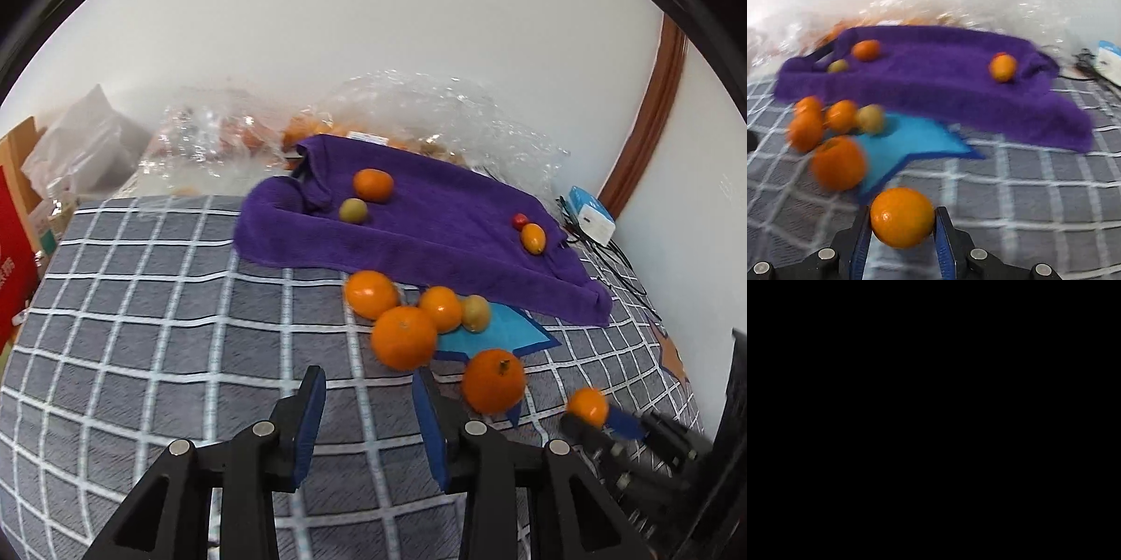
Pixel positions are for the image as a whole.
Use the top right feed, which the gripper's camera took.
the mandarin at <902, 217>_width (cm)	3.1
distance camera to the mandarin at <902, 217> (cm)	9.9
